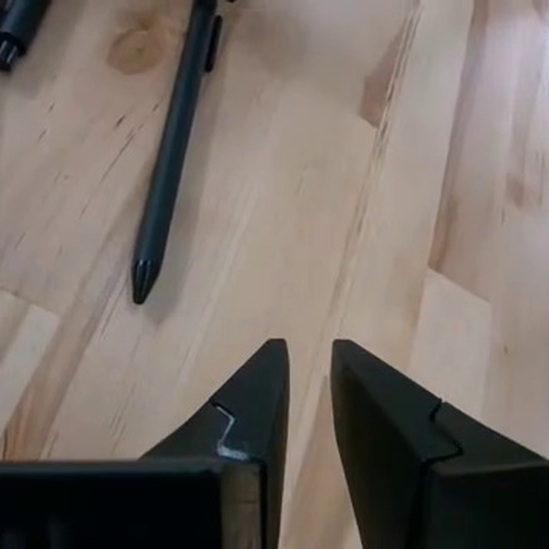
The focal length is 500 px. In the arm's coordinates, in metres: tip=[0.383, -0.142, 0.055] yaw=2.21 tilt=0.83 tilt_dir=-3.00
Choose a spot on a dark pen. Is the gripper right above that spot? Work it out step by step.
Dark pen: pixel (200, 48)
Going straight down, the gripper lands at: (210, 398)
Error right in the picture ≈ -0.014 m
Error up in the picture ≈ 0.139 m
Picture right, in the arm's axes = (cos(yaw), sin(yaw)) = (cos(2.21), sin(2.21)) = (-0.597, 0.803)
Picture up, in the arm's axes = (-sin(yaw), cos(yaw)) = (-0.803, -0.597)
Move = error right × picture right + error up × picture up = -0.014 × (-0.597, 0.803) + 0.139 × (-0.803, -0.597) = (-0.103, -0.094) m
Target = tip + move = (0.383, -0.142) + (-0.103, -0.094) = (0.280, -0.236) m
Distance to move = √((-0.103)² + (-0.094)²) = 0.139 m
Lined up (within 0.02 m)? 0.139 ≥ 0.02, so no
